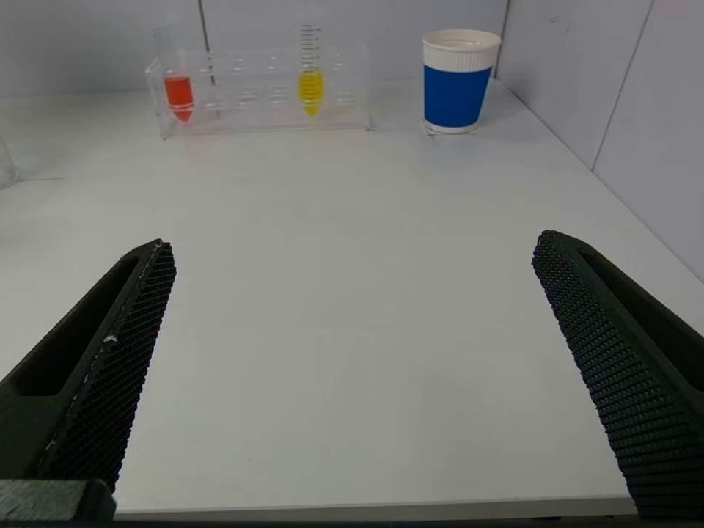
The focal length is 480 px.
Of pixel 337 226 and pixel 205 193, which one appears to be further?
pixel 205 193

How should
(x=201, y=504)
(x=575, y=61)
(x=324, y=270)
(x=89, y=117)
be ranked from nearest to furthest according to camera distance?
(x=201, y=504) → (x=324, y=270) → (x=575, y=61) → (x=89, y=117)

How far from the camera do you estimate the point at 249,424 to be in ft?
0.78

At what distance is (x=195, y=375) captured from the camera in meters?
0.26

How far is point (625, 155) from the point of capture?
41.2cm

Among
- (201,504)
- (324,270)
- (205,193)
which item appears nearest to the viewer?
(201,504)

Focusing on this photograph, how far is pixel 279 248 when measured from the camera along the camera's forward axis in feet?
1.18

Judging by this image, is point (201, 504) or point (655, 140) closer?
point (201, 504)

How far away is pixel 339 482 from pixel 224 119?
1.442 feet

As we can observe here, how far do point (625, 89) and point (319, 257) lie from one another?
0.29 m

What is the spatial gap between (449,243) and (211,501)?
0.24 m

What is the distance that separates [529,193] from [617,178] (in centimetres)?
7.4

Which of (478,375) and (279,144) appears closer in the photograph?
(478,375)

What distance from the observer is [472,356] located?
10.96 inches

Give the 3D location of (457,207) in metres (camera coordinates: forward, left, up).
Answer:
(0.407, -0.087, 0.047)

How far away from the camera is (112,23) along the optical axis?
60.6cm

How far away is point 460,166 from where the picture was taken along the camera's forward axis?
469mm

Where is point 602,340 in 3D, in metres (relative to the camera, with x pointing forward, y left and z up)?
(0.097, -0.049, -0.015)

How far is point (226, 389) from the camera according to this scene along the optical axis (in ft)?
0.84

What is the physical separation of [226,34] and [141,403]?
541 millimetres

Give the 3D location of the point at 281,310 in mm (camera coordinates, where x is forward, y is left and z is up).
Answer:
(306, 46, -30)

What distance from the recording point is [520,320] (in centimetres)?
30.2

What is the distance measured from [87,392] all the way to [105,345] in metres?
0.01
